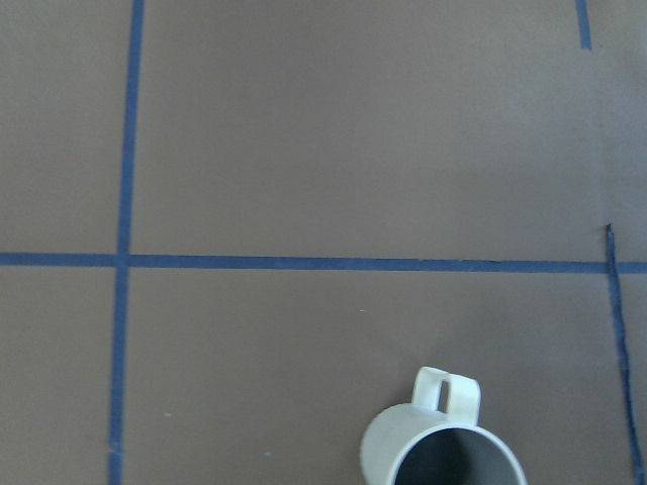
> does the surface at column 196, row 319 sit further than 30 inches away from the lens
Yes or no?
no
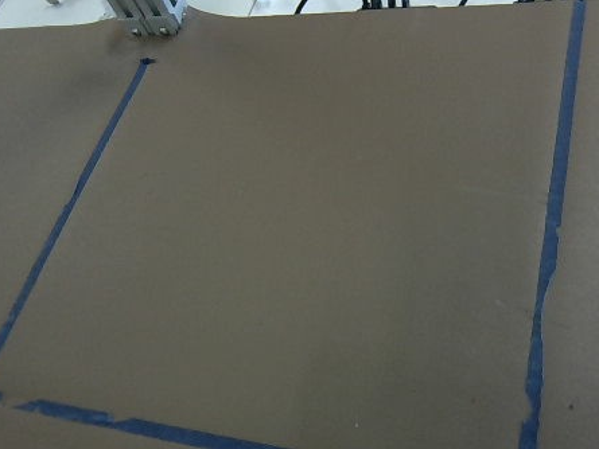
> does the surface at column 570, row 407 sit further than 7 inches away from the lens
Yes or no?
yes
